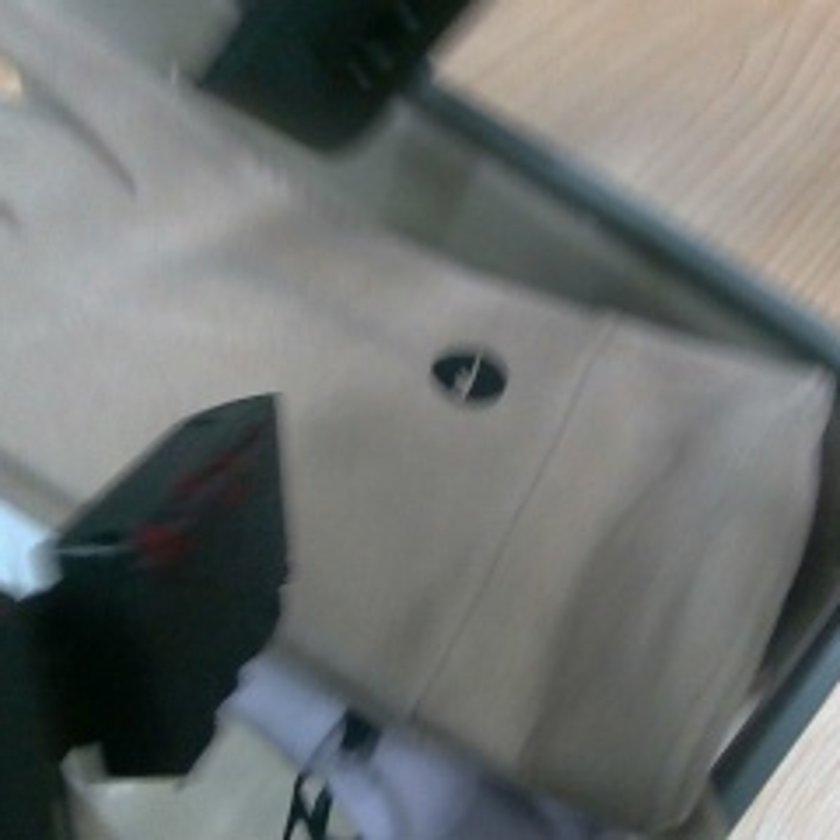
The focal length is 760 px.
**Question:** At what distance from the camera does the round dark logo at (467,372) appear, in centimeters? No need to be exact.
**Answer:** 15 centimeters

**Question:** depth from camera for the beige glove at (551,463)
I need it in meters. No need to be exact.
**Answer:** 0.14 meters

